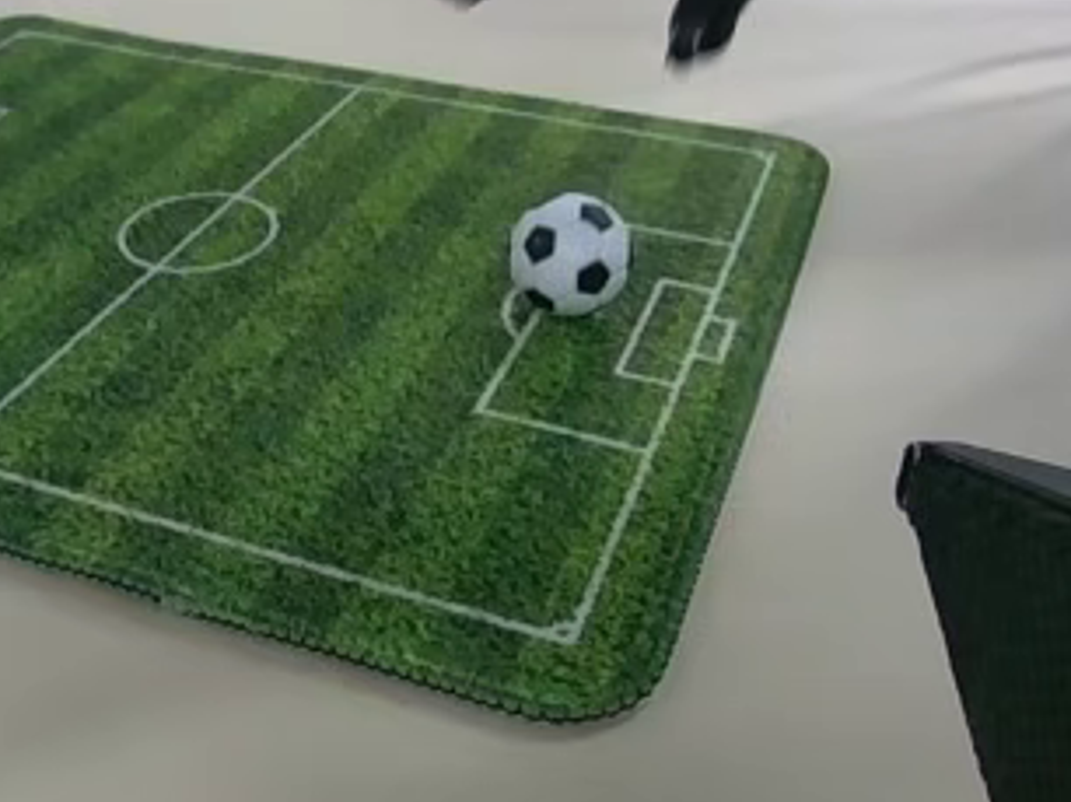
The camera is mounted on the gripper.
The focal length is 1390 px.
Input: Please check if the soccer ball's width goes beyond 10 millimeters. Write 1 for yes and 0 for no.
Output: 1
